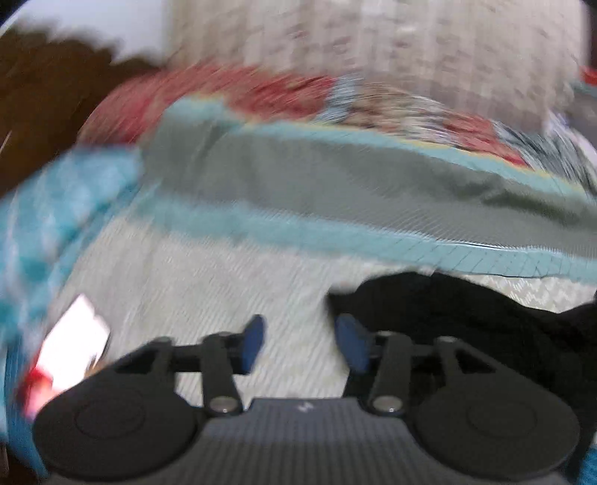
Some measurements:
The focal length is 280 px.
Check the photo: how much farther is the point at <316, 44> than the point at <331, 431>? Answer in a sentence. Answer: The depth of the point at <316, 44> exceeds that of the point at <331, 431> by 841 millimetres.
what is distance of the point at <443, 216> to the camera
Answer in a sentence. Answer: The camera is separated from the point at <443, 216> by 498 millimetres.
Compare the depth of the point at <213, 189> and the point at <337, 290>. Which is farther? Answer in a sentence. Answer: Comparing how far the point at <213, 189> and the point at <337, 290> are from the camera, the farther is the point at <213, 189>.
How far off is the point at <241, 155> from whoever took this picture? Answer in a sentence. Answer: The estimated depth of the point at <241, 155> from the camera is 557 millimetres.
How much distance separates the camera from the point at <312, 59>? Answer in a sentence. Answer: The camera is separated from the point at <312, 59> by 939 millimetres.
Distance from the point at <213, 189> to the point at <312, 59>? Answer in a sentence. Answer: The real-world distance between the point at <312, 59> and the point at <213, 189> is approximately 810 millimetres.
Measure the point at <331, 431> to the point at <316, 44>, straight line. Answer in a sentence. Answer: A string stretched from the point at <331, 431> to the point at <316, 44> would measure 1219 millimetres.
